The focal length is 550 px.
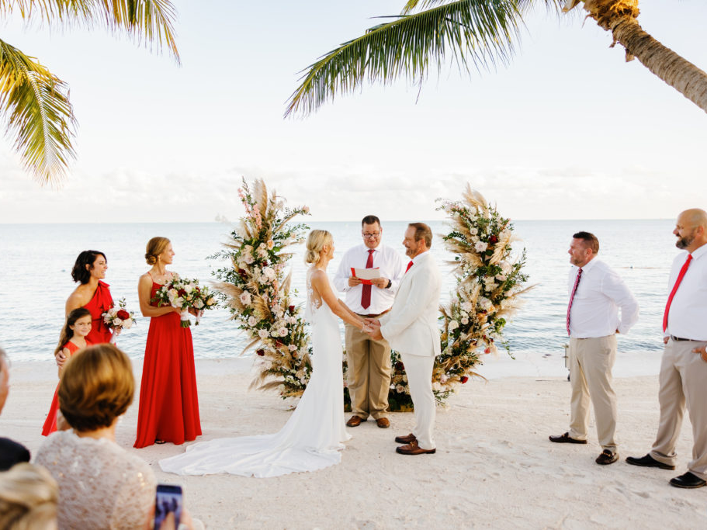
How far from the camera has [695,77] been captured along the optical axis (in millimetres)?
5679

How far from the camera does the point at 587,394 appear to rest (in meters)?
6.33

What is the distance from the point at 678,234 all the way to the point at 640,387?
5.02 meters

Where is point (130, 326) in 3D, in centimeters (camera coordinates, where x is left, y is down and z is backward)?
(255, 70, -630)

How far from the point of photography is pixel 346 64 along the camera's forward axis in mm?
8360

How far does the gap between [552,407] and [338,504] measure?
442 centimetres

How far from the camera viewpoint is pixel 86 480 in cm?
217

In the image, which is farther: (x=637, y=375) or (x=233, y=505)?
(x=637, y=375)

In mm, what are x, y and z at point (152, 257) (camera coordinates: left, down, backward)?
(2307, -89, -6321)

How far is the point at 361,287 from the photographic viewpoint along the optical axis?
7336 mm

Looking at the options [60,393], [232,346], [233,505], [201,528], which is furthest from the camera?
[232,346]

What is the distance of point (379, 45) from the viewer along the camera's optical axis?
27.0 feet

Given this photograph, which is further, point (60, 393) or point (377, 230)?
point (377, 230)

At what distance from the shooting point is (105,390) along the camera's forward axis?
2300mm

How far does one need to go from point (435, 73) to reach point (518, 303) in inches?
141

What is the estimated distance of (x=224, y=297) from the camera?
735 cm

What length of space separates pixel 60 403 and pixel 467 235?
6016mm

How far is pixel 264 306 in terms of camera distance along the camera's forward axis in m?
7.33

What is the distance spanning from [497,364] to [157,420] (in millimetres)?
8051

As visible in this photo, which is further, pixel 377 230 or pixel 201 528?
pixel 377 230

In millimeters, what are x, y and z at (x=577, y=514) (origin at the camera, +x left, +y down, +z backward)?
(-1865, 2079, -4568)

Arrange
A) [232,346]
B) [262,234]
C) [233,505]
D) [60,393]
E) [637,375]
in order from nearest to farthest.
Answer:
[60,393]
[233,505]
[262,234]
[637,375]
[232,346]

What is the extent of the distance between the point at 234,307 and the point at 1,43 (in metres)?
4.63
